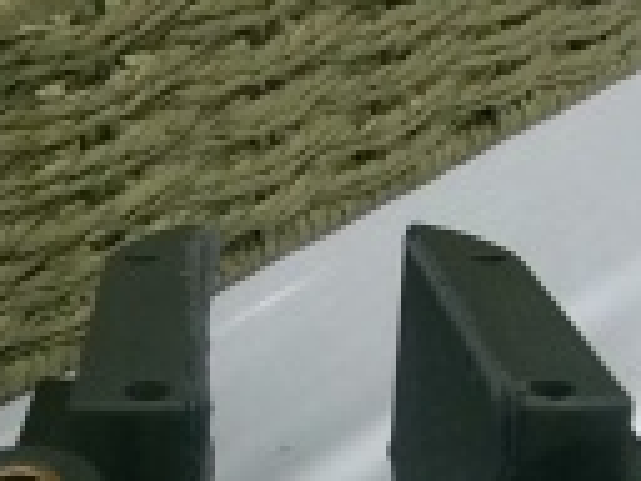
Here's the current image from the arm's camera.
> Ranking pixel (117, 383) and pixel (428, 132) by distance from the camera, which comes out farther?
pixel (428, 132)
> From where this photo was taken, how far away is pixel (613, 433), in mm?
82 mm
> distance camera pixel (348, 368)
Report lengths in mm.
177 mm
